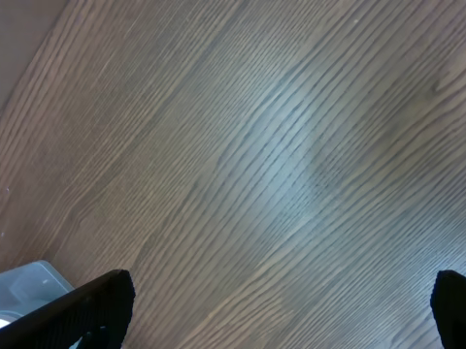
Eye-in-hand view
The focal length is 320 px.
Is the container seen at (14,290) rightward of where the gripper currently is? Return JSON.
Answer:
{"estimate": false}
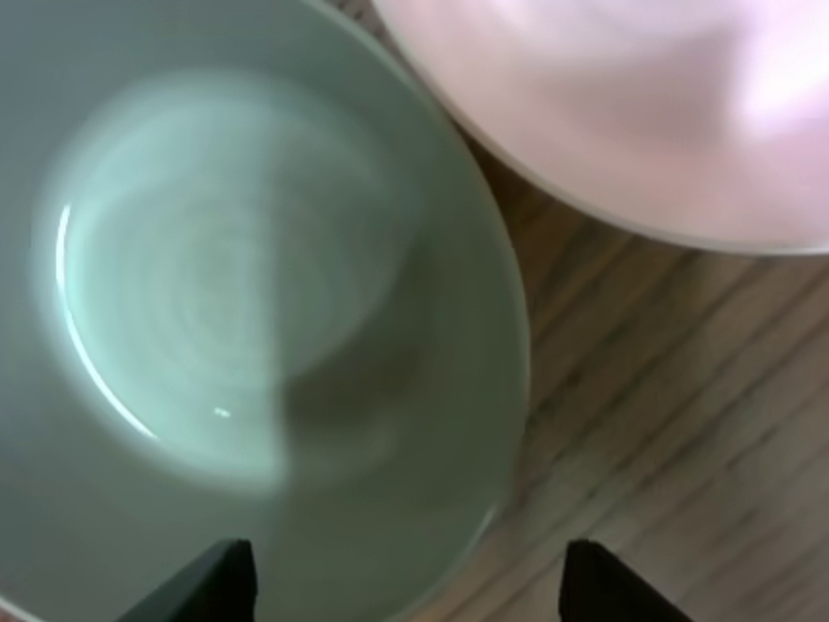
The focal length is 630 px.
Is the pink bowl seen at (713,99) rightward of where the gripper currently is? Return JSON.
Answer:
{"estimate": true}
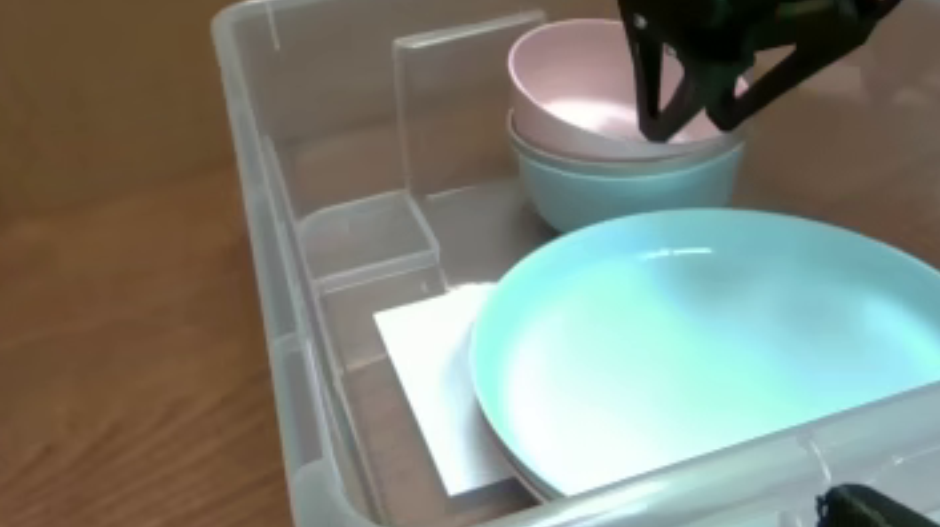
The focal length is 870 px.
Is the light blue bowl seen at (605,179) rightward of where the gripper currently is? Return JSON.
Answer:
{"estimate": true}
